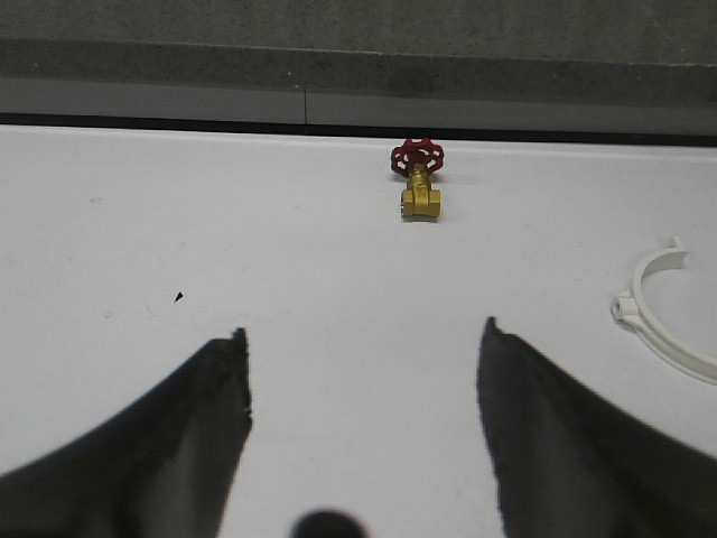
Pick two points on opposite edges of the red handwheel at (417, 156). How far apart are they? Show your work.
Physical size ≈ 5.0 cm
Opposite edges: (391, 159), (443, 155)
Size in pixels = √((443 − 391)² + (159 − 155)²) = 52 px
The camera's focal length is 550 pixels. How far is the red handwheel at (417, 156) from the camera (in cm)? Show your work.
Depth = focal length × physical size ÷ size in pixels = 550 × 5.0 ÷ 52 = 52.9 cm
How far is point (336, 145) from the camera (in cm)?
58.4
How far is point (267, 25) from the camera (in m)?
0.565
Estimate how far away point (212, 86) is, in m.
0.557
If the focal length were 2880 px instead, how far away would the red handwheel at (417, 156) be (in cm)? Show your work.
Depth = focal length × physical size ÷ size in pixels = 2880 × 5.0 ÷ 52 = 276.9 cm
